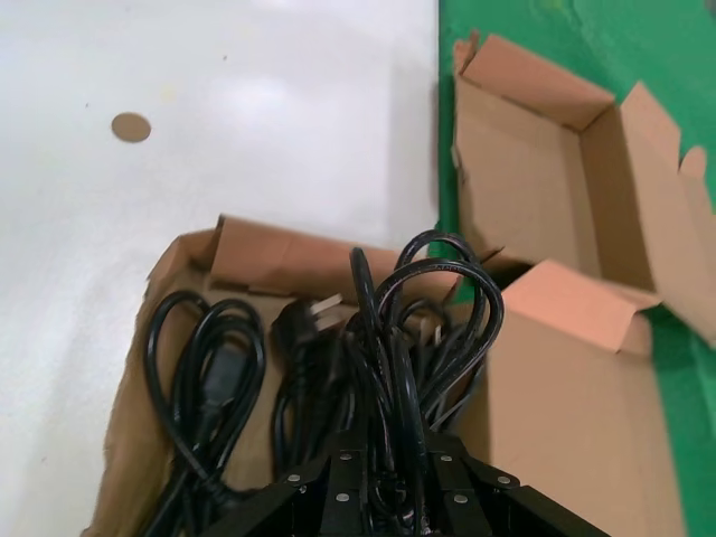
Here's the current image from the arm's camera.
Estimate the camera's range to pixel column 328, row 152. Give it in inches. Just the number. 15.0
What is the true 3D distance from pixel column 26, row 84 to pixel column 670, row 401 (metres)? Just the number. 0.594
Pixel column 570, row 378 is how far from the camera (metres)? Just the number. 0.362
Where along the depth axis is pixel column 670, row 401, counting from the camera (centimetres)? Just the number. 40.8
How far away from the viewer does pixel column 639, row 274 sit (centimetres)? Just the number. 41.3
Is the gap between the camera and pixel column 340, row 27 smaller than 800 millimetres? yes
